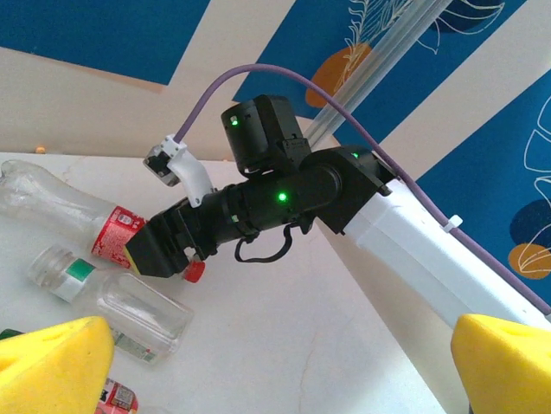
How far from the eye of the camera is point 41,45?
1.198 feet

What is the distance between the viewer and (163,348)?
330 mm

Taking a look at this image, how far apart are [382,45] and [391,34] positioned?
0.025m

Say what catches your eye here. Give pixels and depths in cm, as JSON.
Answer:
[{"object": "green-labelled bottle", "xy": [111, 293], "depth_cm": 32.6}]

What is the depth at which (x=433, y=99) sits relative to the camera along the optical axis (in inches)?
25.61

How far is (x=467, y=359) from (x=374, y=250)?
0.200m

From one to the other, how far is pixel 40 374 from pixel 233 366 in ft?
1.260

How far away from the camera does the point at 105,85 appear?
44.1 centimetres

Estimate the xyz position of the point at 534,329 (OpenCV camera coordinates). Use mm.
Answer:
(61, 29, 79)

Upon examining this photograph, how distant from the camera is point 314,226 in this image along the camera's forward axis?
28.99 inches

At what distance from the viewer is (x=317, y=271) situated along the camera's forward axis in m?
0.639

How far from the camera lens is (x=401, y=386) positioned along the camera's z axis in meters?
0.571

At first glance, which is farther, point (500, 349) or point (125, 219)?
point (125, 219)

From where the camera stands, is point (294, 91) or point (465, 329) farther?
point (294, 91)

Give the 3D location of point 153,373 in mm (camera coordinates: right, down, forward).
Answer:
(-129, 176, 356)

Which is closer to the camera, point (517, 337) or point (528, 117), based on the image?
point (517, 337)

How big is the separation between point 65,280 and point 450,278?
1.126ft

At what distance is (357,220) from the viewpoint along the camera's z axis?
0.282m
